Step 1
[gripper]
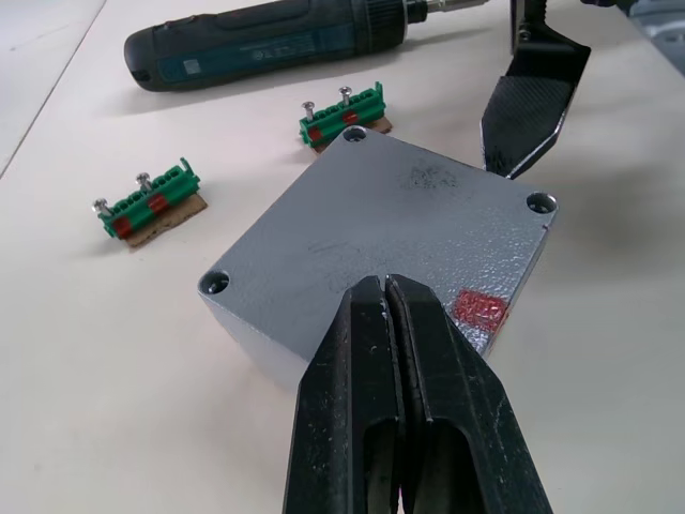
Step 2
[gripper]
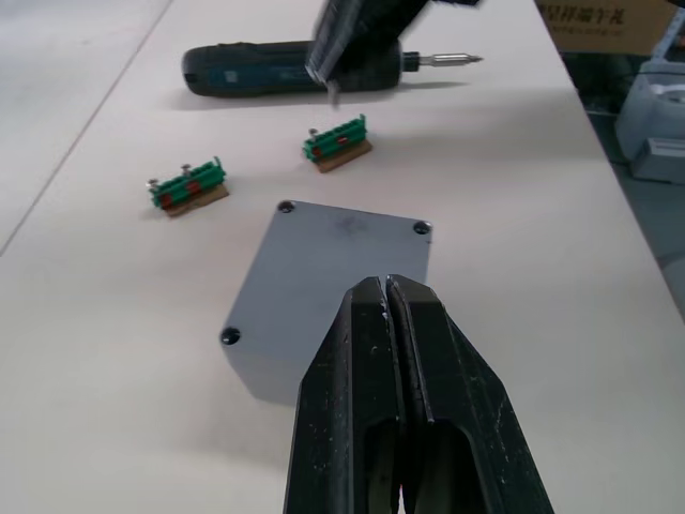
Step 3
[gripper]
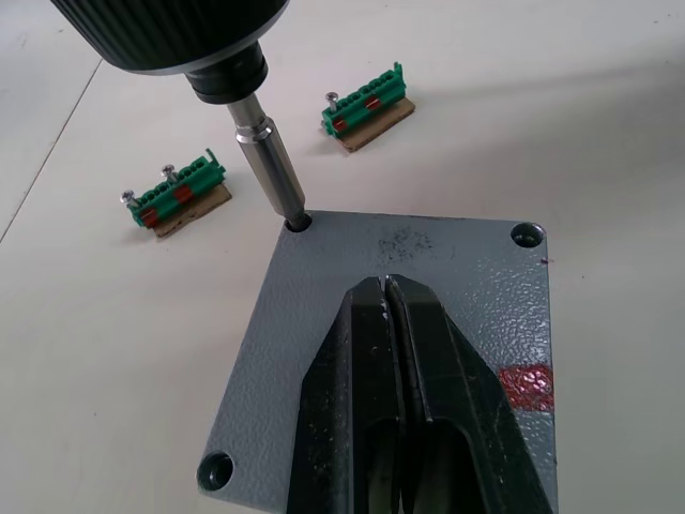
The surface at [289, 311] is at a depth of 10.6 cm.
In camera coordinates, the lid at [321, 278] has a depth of 11.0 cm.
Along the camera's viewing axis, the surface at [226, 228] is 20.6 cm out.
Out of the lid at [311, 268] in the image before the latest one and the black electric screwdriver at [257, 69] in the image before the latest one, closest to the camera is the lid.
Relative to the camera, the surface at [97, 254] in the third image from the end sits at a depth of 20.1 cm.
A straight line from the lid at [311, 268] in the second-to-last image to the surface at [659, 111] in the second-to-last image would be 135.3 cm long.
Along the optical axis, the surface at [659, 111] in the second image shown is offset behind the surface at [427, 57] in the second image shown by 77.0 cm.
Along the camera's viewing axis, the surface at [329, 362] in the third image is 7.5 cm out.
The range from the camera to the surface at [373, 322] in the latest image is 8.2 cm.
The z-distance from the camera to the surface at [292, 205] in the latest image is 11.2 cm.
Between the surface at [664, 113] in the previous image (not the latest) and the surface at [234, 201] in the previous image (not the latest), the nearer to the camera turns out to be the surface at [234, 201] in the previous image (not the latest).
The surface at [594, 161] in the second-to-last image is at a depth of 29.4 cm.
